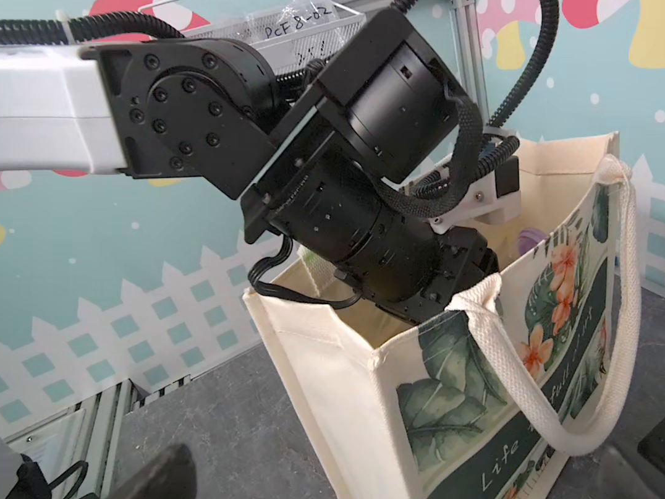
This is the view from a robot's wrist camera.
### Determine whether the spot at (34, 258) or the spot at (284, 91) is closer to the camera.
the spot at (284, 91)

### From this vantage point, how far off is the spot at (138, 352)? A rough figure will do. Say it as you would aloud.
seven hundred thirty-nine millimetres

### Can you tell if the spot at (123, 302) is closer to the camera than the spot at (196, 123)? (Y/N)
N

